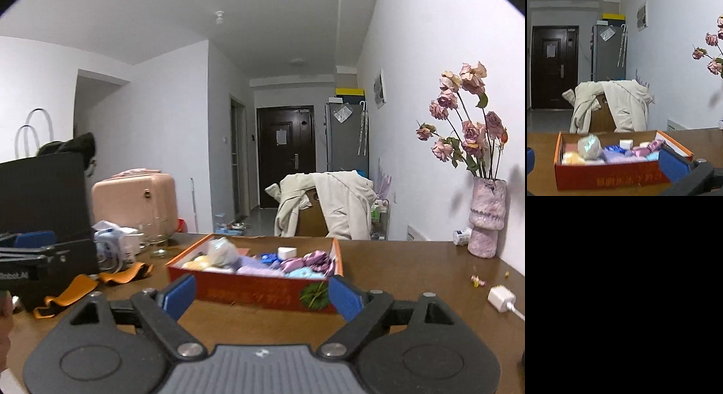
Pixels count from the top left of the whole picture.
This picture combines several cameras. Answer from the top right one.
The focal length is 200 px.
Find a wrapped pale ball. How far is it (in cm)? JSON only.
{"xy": [589, 147], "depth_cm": 46.2}
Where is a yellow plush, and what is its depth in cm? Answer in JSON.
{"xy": [571, 158], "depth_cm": 45.2}
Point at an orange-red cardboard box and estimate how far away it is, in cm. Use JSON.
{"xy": [611, 176], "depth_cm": 40.5}
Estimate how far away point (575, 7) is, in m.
4.334
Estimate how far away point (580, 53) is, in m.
4.771
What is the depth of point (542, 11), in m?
4.464
